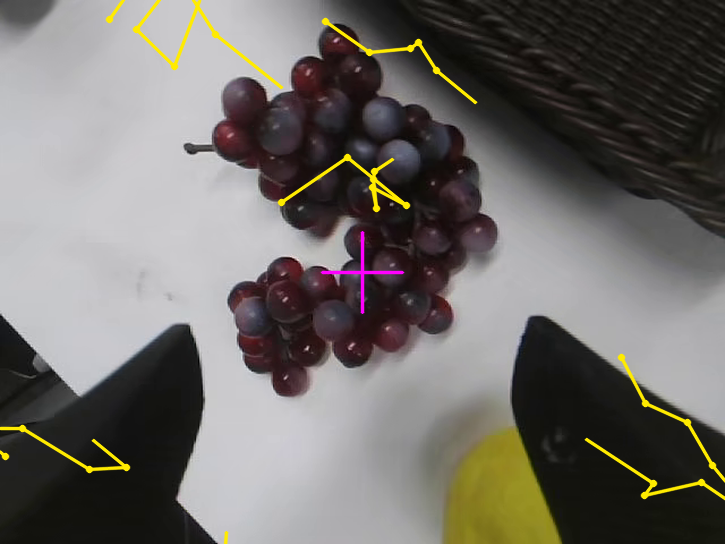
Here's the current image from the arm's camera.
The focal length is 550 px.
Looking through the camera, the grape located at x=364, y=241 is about two hundred fifty-four millimetres away.
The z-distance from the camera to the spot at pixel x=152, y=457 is ninety-six millimetres.
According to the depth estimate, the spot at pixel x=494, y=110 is two hundred eighty-one millimetres from the camera.
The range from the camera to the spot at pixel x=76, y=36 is three hundred twenty-two millimetres.
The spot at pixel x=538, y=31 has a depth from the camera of two hundred seventy-four millimetres.
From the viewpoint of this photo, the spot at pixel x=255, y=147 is two hundred thirty-seven millimetres away.
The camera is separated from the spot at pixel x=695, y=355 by two hundred sixty-one millimetres.
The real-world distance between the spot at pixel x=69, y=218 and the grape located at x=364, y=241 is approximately one hundred seventy-nine millimetres.
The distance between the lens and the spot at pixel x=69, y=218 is three hundred seventeen millimetres.
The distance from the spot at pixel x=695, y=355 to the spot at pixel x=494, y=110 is one hundred fifty millimetres.
